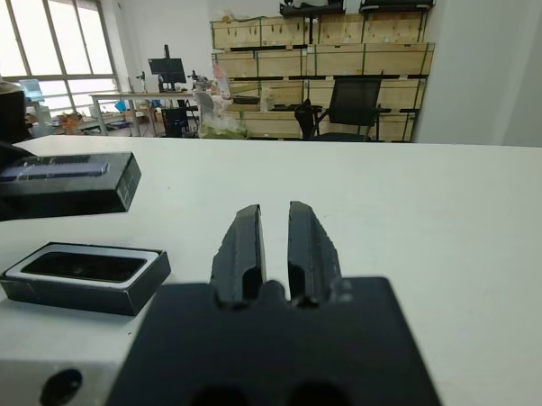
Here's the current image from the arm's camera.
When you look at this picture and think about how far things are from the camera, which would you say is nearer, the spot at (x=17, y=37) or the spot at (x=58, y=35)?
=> spot at (x=17, y=37)
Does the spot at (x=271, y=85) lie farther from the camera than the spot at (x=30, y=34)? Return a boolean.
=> false
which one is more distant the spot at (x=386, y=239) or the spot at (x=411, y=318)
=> spot at (x=386, y=239)
